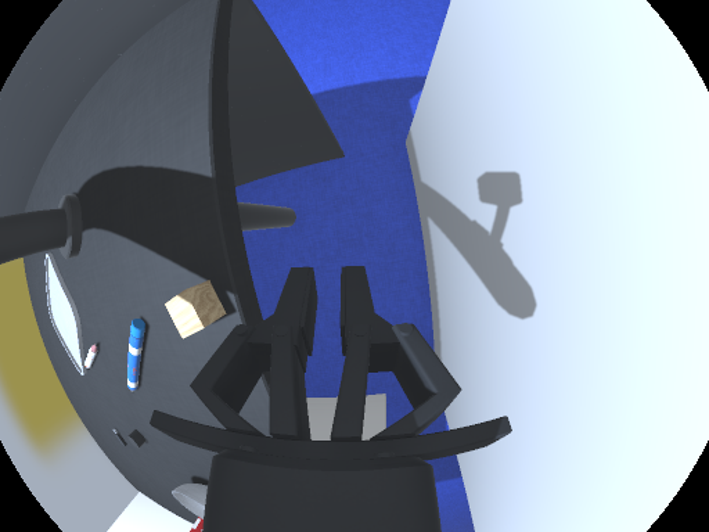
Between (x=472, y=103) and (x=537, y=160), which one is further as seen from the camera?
(x=472, y=103)

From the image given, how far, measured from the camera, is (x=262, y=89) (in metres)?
0.376

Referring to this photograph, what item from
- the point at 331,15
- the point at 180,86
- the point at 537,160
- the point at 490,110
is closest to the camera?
the point at 180,86

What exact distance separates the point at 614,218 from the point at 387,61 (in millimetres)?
1246

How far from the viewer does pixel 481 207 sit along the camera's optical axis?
14.74 inches

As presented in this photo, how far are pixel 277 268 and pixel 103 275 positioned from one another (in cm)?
95.9

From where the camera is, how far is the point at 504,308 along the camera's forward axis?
336mm

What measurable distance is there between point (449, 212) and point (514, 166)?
0.339 metres

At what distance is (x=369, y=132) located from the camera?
98.2 centimetres

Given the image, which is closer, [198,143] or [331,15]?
[198,143]

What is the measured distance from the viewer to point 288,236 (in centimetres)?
110.4

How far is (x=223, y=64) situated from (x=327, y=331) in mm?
1142

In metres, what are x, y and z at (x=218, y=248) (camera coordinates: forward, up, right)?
(0.156, 0.012, -0.097)

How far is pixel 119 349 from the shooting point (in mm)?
199

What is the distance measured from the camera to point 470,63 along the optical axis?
9.59 inches

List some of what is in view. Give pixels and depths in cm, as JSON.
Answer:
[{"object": "cube", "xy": [195, 308], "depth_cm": 13.7}, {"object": "marker", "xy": [135, 352], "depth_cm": 17.5}]

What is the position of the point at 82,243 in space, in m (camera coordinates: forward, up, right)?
(0.180, 0.030, -0.362)

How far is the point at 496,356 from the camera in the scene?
1.236 ft
